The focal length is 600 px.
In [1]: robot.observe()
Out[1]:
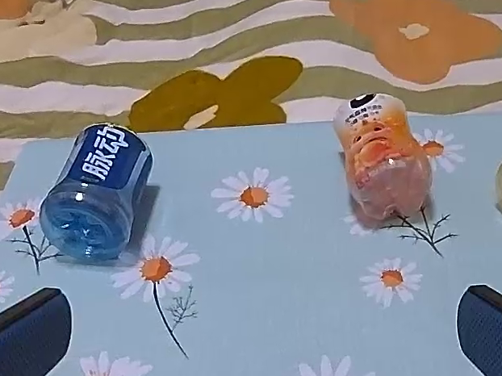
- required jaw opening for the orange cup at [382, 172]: 5.7 cm
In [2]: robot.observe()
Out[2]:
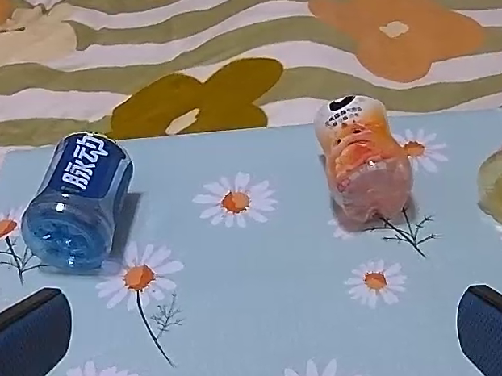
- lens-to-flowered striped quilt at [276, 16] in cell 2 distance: 97.1 cm
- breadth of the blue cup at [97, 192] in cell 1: 5.8 cm
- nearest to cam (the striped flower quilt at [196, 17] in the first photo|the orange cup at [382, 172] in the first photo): the orange cup
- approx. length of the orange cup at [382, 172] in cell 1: 9.8 cm
